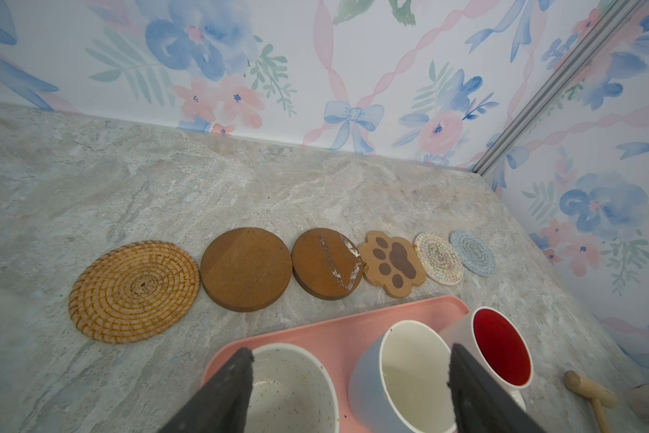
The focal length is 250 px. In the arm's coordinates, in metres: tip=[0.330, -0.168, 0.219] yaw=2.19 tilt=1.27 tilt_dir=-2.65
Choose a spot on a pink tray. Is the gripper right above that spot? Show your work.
Pink tray: at (336, 340)
Spot straight below the gripper: (272, 425)
Offset right in the image ≈ 0.059 m
Offset up in the image ≈ 0.078 m
Image right, in the arm's axes = (cos(yaw), sin(yaw)) = (cos(2.19), sin(2.19)) = (-0.580, 0.814)
Image up, in the arm's axes = (-sin(yaw), cos(yaw)) = (-0.814, -0.580)
Move = offset right · image right + offset up · image up = 0.059 · (-0.580, 0.814) + 0.078 · (-0.814, -0.580) = (-0.098, 0.003) m
New position = tip + move = (0.330, -0.168) + (-0.098, 0.003) = (0.232, -0.165) m
Length of the move = √((-0.098)² + 0.003²) = 0.098 m
Lined up (within 0.02 m)? 0.098 ≥ 0.02, so no
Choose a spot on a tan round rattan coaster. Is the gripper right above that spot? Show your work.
Tan round rattan coaster: at (135, 291)
Spot straight below the gripper: (272, 425)
Offset right in the image ≈ -0.159 m
Offset up in the image ≈ 0.097 m
Image right, in the arm's axes = (cos(yaw), sin(yaw)) = (cos(2.19), sin(2.19)) = (-0.580, 0.814)
Image up, in the arm's axes = (-sin(yaw), cos(yaw)) = (-0.814, -0.580)
Move = offset right · image right + offset up · image up = -0.159 · (-0.580, 0.814) + 0.097 · (-0.814, -0.580) = (0.013, -0.186) m
New position = tip + move = (0.330, -0.168) + (0.013, -0.186) = (0.343, -0.354) m
Length of the move = √(0.013² + (-0.186)²) = 0.186 m
Lined up (within 0.02 m)? 0.186 ≥ 0.02, so no
